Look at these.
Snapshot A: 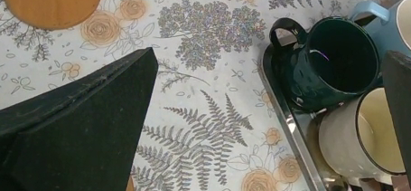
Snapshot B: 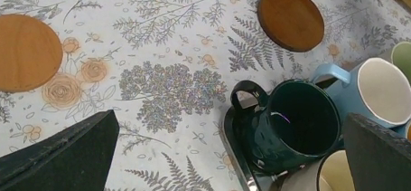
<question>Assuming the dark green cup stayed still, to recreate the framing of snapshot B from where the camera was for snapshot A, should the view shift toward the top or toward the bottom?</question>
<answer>toward the top</answer>
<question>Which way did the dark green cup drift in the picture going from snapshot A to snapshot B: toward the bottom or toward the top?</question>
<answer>toward the bottom</answer>
